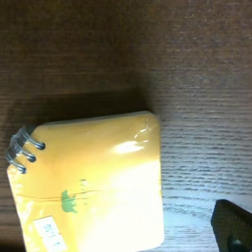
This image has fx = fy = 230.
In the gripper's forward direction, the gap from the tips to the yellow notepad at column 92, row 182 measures 0.018m.
